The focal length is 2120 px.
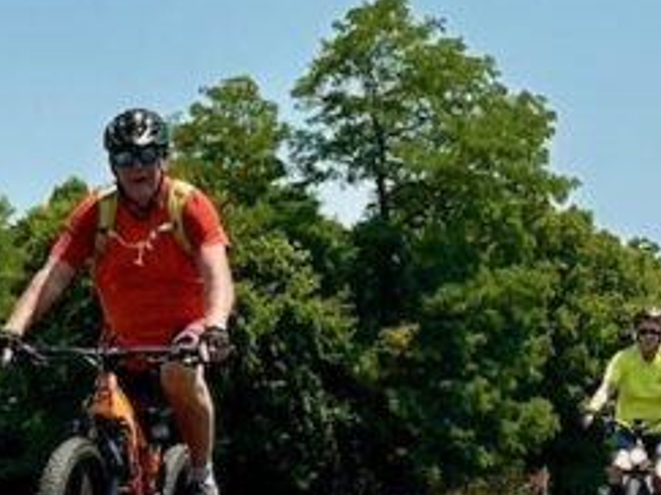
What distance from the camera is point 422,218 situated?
64122 mm

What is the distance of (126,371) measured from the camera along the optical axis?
323 inches

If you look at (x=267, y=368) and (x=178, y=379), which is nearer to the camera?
(x=178, y=379)

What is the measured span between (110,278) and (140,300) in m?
0.14

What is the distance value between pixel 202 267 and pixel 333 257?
183ft

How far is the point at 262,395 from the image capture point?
57.7 metres

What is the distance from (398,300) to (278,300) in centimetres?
759

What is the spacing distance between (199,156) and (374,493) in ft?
38.0

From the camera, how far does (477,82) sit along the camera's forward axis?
64.0 metres

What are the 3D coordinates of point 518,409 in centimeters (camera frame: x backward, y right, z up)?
(-6452, 569, -491)

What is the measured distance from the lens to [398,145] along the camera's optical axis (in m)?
63.7

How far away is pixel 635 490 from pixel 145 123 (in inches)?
282

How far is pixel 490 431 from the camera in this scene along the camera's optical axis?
209ft

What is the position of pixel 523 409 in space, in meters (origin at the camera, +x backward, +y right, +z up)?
(-64.71, 5.87, -4.93)

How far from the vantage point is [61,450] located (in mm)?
7713

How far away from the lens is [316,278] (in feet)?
196

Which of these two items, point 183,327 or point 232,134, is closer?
point 183,327

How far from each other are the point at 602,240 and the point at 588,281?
3468 millimetres

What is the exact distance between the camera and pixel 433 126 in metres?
63.4

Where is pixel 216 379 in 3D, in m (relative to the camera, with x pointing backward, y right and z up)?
(-56.66, -3.06, -3.53)

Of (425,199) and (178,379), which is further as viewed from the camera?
(425,199)
